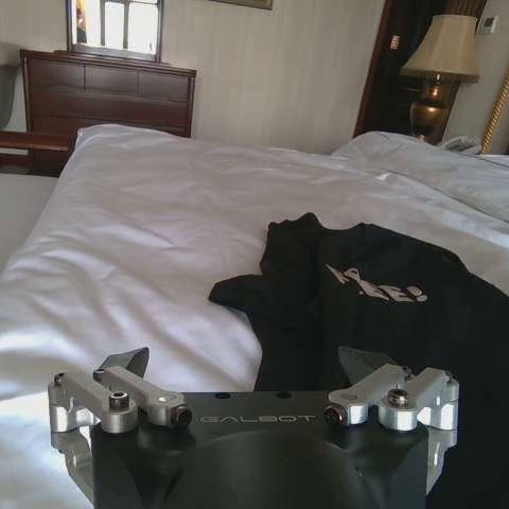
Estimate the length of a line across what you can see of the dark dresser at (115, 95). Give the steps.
True size ≈ 114.9 cm
Edge pixels: (25, 91), (193, 99)
Size in pixels = √((193 − 25)² + (99 − 91)²) = 168 px
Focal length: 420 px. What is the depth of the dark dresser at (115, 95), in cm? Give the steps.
Depth = focal length × true size / size in pixels = 420 × 114.9 / 168 = 287.2 cm
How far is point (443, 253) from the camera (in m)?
0.713
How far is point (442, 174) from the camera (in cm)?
130.9
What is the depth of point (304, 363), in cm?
41.0
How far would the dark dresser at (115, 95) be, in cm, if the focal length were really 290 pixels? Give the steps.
Depth = focal length × true size / size in pixels = 290 × 114.9 / 168 = 198.3 cm
